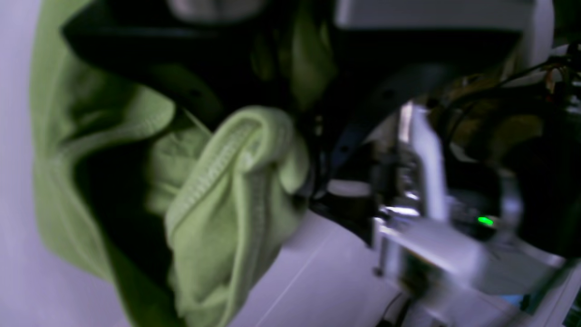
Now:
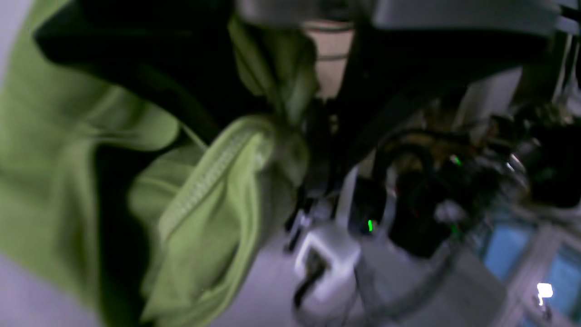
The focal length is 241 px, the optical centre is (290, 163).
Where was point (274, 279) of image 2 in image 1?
[345, 263]
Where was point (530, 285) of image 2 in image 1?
out of view
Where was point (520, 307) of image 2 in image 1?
out of view
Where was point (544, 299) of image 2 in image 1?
out of view
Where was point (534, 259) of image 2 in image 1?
out of view
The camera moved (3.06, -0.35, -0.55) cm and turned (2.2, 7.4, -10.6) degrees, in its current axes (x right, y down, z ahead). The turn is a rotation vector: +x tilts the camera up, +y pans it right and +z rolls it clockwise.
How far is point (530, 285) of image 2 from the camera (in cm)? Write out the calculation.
Match in image 1: out of view, so can't triangulate
Estimated depth ≈ 126.9 cm
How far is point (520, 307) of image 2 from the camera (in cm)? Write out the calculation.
Match in image 1: out of view, so can't triangulate
Estimated depth ≈ 123.3 cm
